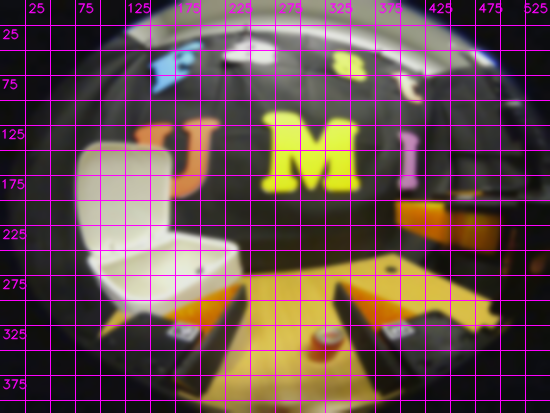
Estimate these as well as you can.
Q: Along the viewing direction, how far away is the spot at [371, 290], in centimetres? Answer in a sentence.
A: The camera is 46.5 cm from the spot at [371, 290].
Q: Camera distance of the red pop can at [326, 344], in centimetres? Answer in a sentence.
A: Its depth is about 22.2 cm.
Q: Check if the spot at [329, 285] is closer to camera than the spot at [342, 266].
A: yes
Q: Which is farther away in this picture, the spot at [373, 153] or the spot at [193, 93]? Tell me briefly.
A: the spot at [373, 153]
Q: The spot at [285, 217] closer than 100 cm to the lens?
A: yes
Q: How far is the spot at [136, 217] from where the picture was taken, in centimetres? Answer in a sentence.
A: I'd estimate 24.6 cm.
